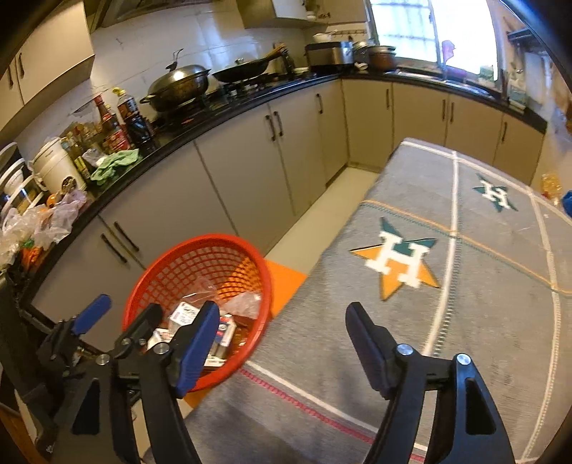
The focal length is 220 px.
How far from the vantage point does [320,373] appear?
15.4 cm

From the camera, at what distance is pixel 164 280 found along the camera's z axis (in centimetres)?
29.4

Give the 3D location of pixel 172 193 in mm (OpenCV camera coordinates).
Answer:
(-359, -173, 642)

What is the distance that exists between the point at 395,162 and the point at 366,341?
354 millimetres

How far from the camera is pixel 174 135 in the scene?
59.9 cm

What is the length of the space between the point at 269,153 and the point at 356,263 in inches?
33.37

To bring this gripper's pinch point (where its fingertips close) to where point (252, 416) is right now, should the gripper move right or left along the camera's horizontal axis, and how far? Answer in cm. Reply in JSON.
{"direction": "left", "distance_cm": 2.5}

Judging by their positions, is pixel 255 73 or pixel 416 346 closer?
pixel 416 346

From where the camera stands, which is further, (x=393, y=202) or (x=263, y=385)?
(x=393, y=202)

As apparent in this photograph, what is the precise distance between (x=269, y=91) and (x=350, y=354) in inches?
39.09

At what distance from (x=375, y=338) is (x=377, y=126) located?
1.554m

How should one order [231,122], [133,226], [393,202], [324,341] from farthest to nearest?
[231,122]
[133,226]
[393,202]
[324,341]

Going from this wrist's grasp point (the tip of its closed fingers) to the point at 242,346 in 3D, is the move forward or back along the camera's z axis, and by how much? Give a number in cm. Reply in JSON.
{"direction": "forward", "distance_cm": 4.4}

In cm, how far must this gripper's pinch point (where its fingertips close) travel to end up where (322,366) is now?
7.5

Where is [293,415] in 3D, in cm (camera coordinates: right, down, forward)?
(0.9, 13.2, 13.4)

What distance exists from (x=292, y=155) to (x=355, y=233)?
928 mm

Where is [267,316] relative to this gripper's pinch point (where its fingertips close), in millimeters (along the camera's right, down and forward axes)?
(-14, 27, 63)

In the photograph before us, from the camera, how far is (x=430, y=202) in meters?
0.255

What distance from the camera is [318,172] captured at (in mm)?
1319

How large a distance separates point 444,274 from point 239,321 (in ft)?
0.836

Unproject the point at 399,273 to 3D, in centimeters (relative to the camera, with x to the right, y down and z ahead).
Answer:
(11.9, 2.7, 19.9)

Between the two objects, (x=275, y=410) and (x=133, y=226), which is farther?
(x=133, y=226)

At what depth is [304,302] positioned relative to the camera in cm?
20.0

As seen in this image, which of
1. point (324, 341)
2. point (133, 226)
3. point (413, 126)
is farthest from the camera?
point (413, 126)

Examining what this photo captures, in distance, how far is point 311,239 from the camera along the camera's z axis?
122.2cm

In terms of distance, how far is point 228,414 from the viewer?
140 millimetres

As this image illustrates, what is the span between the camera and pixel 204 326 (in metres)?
0.093
